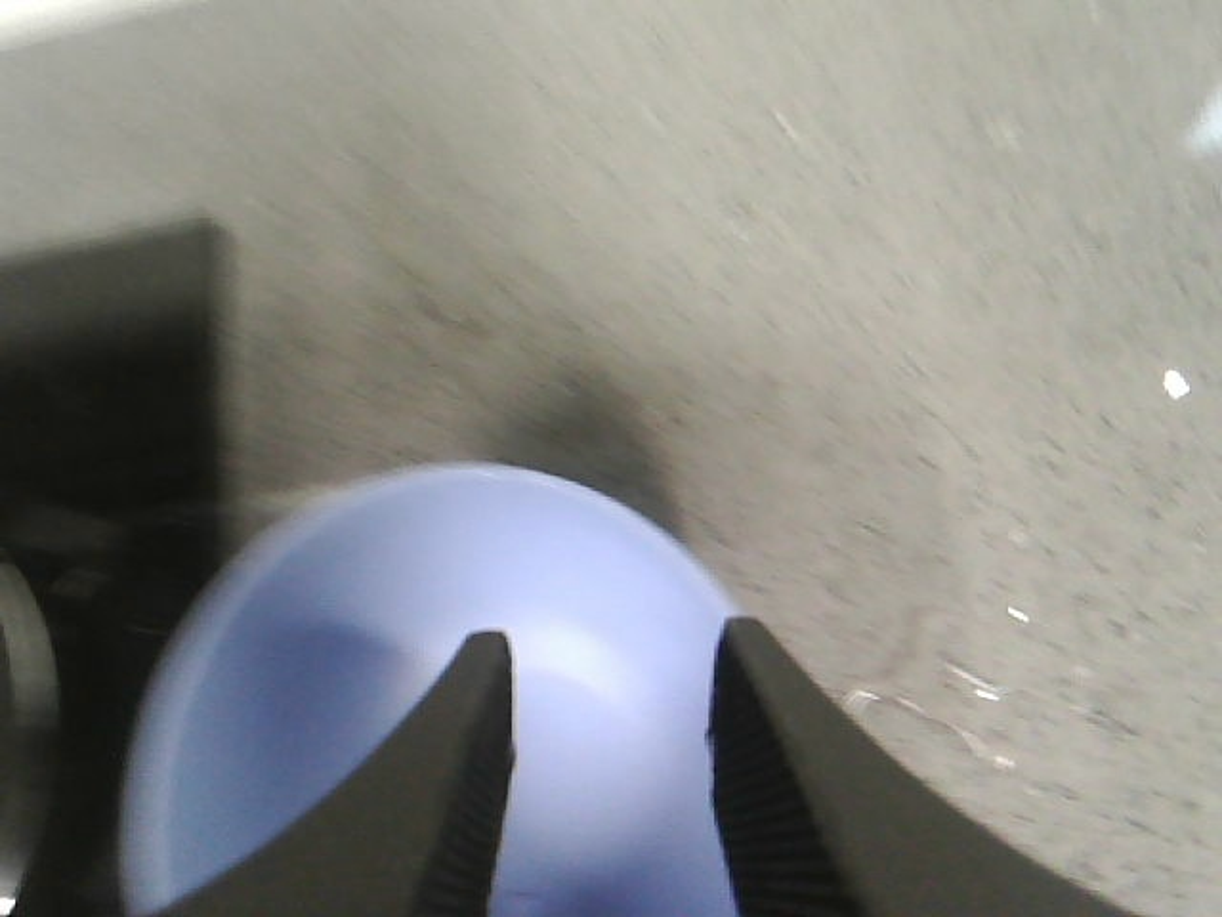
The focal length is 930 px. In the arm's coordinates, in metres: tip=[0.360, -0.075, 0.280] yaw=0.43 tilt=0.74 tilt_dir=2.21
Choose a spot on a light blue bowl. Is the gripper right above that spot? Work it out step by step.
Light blue bowl: pixel (316, 640)
Where the gripper would land: (729, 746)
Error right in the image ≈ -0.104 m
Error up in the image ≈ 0.028 m
Image right, in the arm's axes = (cos(yaw), sin(yaw)) = (cos(0.43), sin(0.43)) = (0.909, 0.417)
Image up, in the arm's axes = (-sin(yaw), cos(yaw)) = (-0.417, 0.909)
Move = error right × image right + error up × image up = -0.104 × (0.909, 0.417) + 0.028 × (-0.417, 0.909) = (-0.106, -0.018) m
New position = tip + move = (0.360, -0.075) + (-0.106, -0.018) = (0.254, -0.093) m
Length of the move = √((-0.106)² + (-0.018)²) = 0.108 m
Lined up (within 0.02 m)? 0.108 ≥ 0.02, so no
